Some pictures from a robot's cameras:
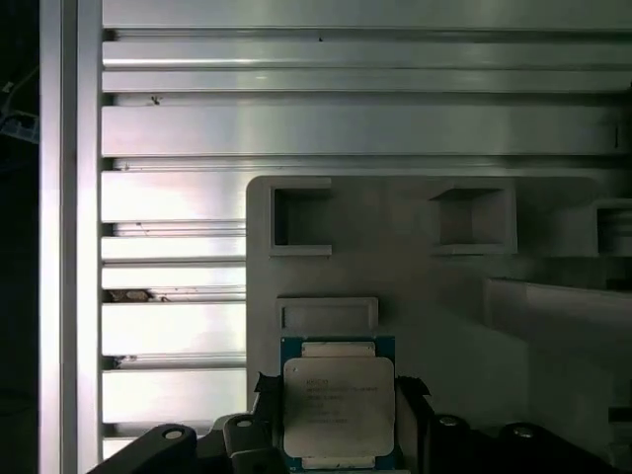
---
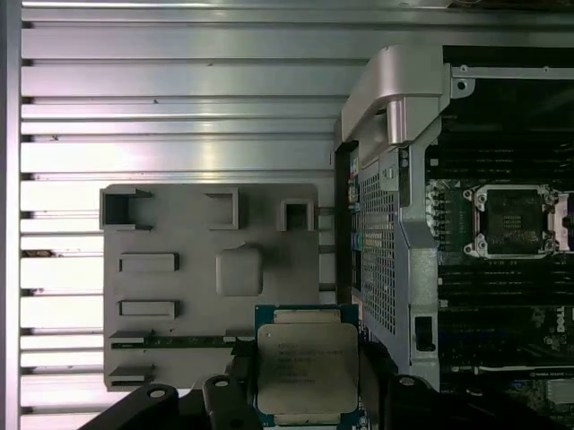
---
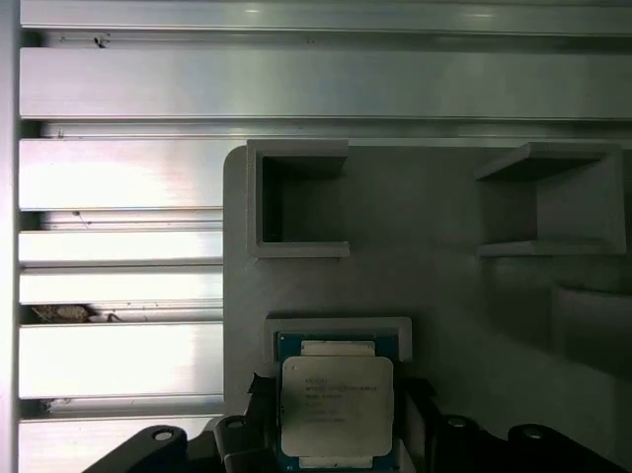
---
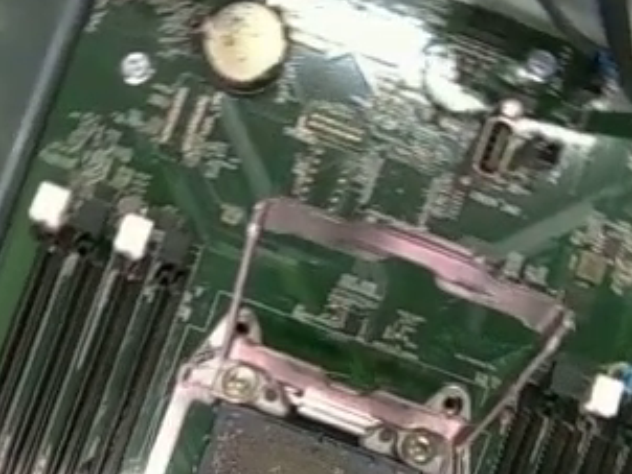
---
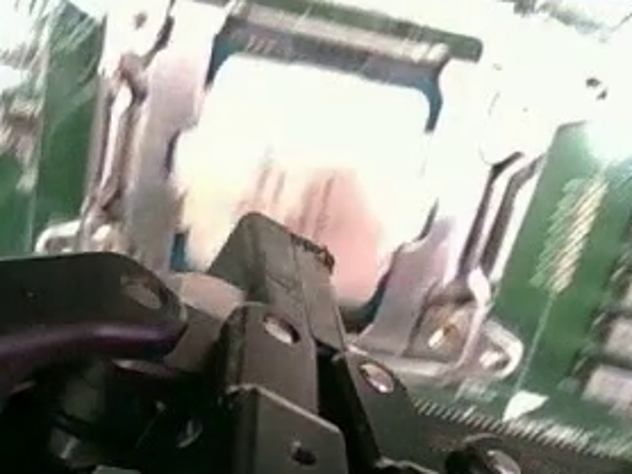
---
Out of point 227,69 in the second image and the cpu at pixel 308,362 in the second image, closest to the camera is the cpu at pixel 308,362 in the second image.
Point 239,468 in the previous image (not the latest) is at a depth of 19.9 cm.
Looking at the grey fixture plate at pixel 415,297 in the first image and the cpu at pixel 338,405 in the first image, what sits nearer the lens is the cpu.
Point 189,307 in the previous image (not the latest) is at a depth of 20.6 cm.
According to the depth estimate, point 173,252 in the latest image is 18.1 cm from the camera.
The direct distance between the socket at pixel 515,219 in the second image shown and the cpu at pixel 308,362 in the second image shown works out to 31.0 cm.
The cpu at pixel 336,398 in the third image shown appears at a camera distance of 14.9 cm.
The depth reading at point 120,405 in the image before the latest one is 19.9 cm.
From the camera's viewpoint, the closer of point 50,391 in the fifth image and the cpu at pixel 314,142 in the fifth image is point 50,391 in the fifth image.
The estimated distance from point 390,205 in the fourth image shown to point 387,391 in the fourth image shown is 4.7 cm.
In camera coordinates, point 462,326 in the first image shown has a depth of 23.2 cm.
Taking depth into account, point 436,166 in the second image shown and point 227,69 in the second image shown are 23.7 cm apart.
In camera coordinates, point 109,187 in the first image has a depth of 23.4 cm.
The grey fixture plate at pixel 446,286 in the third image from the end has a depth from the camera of 16.6 cm.
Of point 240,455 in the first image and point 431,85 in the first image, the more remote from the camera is point 431,85 in the first image.
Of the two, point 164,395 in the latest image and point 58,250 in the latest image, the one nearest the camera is point 164,395 in the latest image.
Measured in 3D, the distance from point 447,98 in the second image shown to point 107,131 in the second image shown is 32.3 cm.
